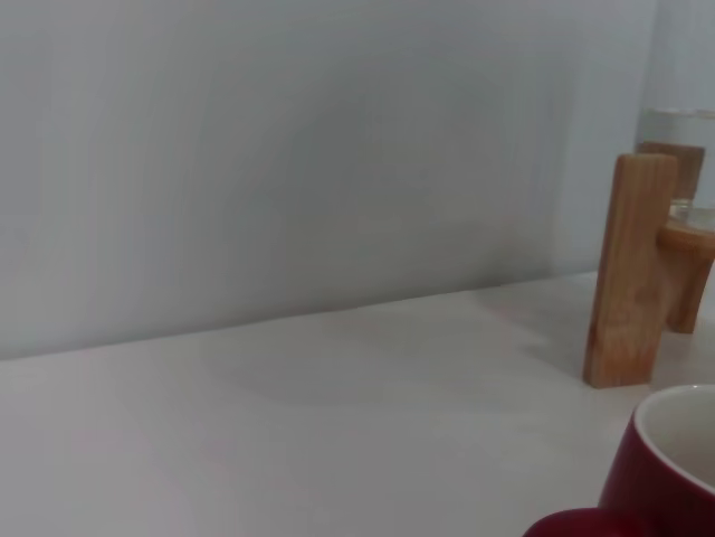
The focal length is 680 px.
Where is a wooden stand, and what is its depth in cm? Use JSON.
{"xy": [656, 260], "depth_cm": 39.9}
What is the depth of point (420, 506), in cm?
29.6
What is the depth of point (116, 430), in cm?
34.3
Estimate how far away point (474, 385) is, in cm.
41.3
